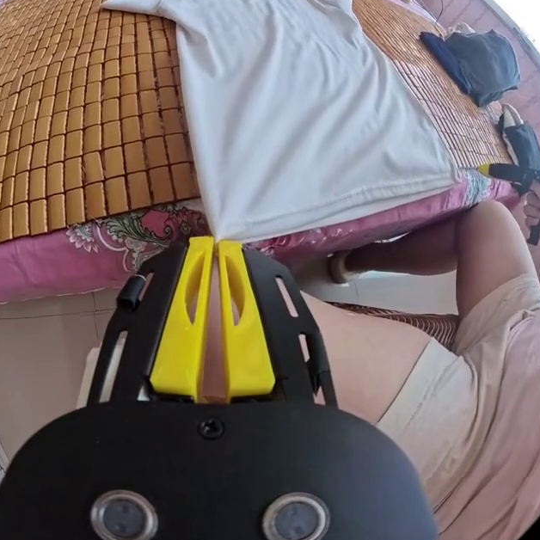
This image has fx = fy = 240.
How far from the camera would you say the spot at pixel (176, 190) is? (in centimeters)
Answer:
25.3
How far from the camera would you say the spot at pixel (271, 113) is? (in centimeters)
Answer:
30.4
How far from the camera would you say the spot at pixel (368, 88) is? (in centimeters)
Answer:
38.7
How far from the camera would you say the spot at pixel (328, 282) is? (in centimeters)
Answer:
97.6
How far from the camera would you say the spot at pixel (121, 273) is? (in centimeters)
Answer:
26.6
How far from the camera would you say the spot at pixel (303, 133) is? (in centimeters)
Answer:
31.6
